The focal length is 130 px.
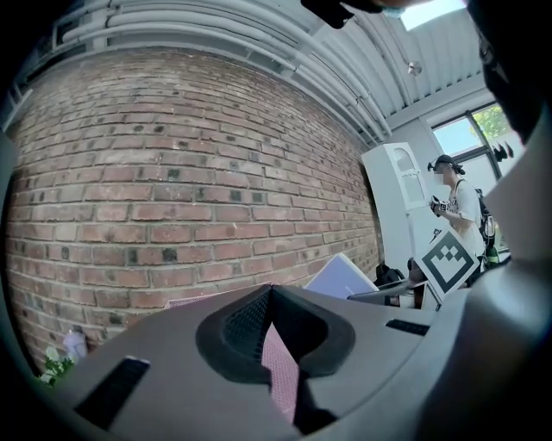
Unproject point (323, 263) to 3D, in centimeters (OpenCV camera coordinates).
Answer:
(23.5, 20.3, 58.0)

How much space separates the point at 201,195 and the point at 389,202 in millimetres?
1357

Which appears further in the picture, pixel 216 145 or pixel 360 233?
pixel 360 233

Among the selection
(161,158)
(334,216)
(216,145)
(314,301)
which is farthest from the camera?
(334,216)

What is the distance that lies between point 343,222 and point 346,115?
1560 millimetres

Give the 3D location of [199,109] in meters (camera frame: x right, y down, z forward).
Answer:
(-0.302, -0.450, 0.389)

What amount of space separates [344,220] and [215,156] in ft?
2.496

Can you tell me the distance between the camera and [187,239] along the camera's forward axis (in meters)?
0.317

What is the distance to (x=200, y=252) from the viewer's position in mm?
329

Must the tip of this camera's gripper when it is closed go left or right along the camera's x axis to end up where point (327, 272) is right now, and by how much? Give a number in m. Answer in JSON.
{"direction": "right", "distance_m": 0.091}

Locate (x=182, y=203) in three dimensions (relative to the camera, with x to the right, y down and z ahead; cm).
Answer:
(-26.1, -4.8, 32.5)

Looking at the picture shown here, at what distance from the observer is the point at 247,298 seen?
0.076 metres

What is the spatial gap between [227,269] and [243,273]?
0.174 feet

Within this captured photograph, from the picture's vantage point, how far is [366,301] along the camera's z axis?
0.146 m

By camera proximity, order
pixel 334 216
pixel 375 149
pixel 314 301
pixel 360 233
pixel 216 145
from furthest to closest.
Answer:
pixel 375 149 > pixel 360 233 > pixel 334 216 > pixel 216 145 > pixel 314 301

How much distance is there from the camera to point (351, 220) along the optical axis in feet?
2.641

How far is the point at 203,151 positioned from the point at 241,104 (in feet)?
1.211

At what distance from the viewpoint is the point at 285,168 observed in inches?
22.11

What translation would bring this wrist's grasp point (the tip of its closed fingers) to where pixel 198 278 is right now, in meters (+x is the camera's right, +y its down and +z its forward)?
(-0.215, 0.107, 0.202)

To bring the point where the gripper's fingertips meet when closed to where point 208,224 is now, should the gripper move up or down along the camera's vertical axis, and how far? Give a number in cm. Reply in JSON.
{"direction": "up", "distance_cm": 4.2}

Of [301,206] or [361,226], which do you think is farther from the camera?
[361,226]

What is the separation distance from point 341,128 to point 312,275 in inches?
60.73

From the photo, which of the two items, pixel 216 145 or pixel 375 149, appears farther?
pixel 375 149

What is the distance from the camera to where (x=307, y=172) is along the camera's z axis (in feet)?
2.104

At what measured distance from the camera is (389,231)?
0.934 meters

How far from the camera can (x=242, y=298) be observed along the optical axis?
0.246 feet

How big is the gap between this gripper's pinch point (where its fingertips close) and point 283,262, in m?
0.368
